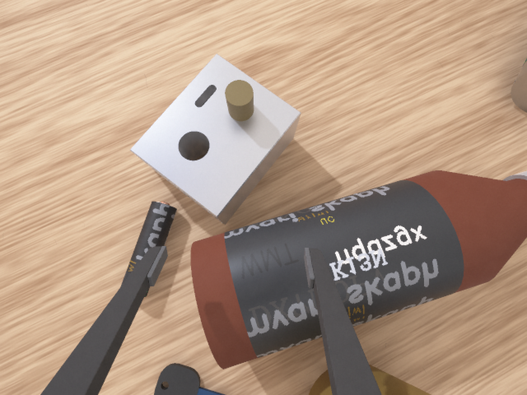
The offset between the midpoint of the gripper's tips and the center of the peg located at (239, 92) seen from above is 7.1 cm.
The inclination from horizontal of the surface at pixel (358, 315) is 47 degrees.
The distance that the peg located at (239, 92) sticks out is 1.6 cm.
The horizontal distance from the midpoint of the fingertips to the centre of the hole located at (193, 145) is 5.7 cm.
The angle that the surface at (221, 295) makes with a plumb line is 84 degrees.
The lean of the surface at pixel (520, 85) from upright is 0 degrees.
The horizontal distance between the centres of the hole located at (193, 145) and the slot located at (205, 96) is 2.7 cm.
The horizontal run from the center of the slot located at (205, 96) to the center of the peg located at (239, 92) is 2.0 cm.
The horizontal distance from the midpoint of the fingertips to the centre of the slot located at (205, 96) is 8.1 cm.
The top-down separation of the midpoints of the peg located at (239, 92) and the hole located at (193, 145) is 3.0 cm.
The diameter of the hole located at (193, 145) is 1.5 cm.
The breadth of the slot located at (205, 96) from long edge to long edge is 0.5 cm.
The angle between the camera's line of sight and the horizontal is 79 degrees.
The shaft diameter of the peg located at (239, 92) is 1.3 cm.
